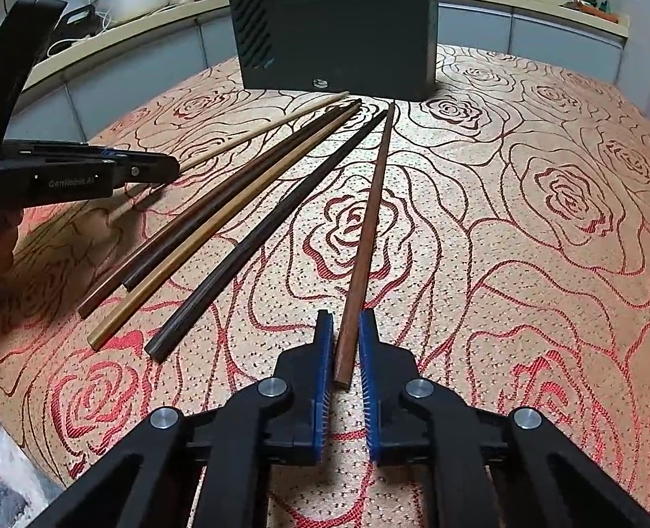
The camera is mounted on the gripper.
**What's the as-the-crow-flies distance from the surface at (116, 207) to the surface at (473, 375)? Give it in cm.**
23.7

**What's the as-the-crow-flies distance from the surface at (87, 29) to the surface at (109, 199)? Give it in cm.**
103.2

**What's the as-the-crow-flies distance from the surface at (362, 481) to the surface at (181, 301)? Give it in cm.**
10.8

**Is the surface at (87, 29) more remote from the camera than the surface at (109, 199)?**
Yes.

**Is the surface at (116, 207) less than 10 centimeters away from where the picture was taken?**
No.

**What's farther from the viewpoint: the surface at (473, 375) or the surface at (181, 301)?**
surface at (181, 301)

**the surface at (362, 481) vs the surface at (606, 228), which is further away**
surface at (606, 228)

